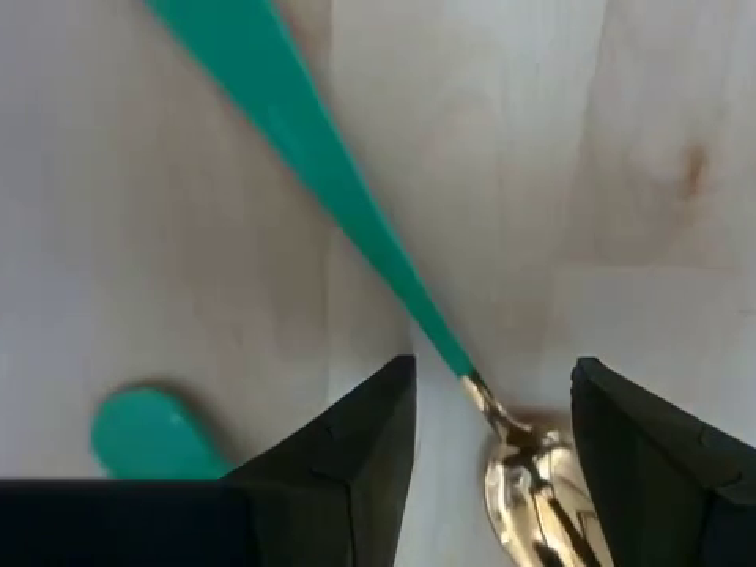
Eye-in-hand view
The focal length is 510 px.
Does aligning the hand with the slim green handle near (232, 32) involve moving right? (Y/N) N
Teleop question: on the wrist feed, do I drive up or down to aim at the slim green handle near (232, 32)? up
